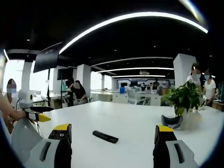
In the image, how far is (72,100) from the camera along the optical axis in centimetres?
225.8

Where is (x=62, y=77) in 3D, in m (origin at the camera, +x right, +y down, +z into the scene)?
(-1.348, -0.327, 1.657)

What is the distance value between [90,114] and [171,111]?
95.5 cm

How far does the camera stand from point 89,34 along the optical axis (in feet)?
5.64

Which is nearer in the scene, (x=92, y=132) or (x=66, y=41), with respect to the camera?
(x=92, y=132)

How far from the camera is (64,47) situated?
1.85 meters

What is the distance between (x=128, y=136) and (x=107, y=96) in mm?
2916

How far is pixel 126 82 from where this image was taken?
5.14 m

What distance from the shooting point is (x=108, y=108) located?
0.92m

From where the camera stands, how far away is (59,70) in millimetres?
1653

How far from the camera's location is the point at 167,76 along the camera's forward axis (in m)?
4.12

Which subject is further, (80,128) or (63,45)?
(63,45)

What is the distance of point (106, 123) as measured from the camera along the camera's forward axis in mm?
507

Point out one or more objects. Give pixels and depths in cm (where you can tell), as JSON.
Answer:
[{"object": "slim black remote control", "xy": [105, 136], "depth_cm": 32.3}, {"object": "leafy green potted plant", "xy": [183, 99]}]

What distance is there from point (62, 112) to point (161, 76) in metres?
5.61

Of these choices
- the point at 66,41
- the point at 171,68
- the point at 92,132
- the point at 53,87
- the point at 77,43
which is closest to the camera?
the point at 92,132

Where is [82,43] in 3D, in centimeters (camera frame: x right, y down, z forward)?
(-103.1, -164.4, 209.5)

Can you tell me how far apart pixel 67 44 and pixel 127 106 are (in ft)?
8.10
